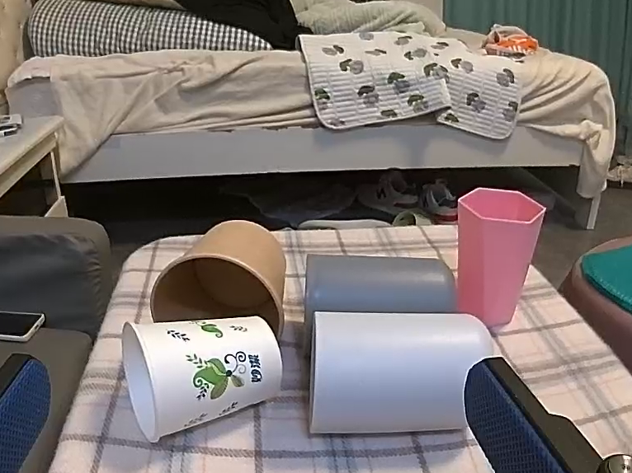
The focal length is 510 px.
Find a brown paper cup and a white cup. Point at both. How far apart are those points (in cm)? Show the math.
Brown paper cup: at (234, 271), depth: about 34.2 cm
White cup: at (189, 372), depth: about 25.8 cm
Difference across the image: about 5.0 cm
Depth difference = 34.2 - 25.8 = 8.4 cm
Distance = sqrt(difference across the image^2 + depth difference^2) = sqrt(5.0^2 + 8.4^2) = 9.8 cm
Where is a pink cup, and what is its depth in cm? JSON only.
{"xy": [496, 222], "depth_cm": 32.6}
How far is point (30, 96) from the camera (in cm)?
135.7
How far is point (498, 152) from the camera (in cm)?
145.2
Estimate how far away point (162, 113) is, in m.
1.39
